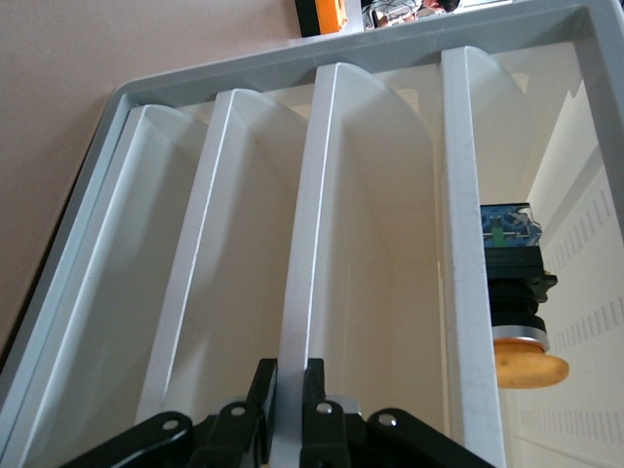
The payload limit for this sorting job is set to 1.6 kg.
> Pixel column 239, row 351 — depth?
Roughly 21.5 cm.
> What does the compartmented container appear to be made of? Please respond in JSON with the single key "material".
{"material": "plastic"}
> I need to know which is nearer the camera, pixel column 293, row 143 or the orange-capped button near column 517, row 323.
The orange-capped button near column 517, row 323.
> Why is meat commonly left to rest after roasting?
Resting allows the juices to redistribute, so that less liquid is lost when the meat is carved.
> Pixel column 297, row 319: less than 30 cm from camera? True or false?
True.
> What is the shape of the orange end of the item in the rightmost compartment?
Rounded, like a flattened dome
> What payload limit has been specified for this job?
1.6 kg
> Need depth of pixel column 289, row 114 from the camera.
Roughly 23.6 cm.
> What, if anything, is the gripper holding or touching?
The gripper holds no loose object, although its two fingers are positioned on either side of one of the dividers.
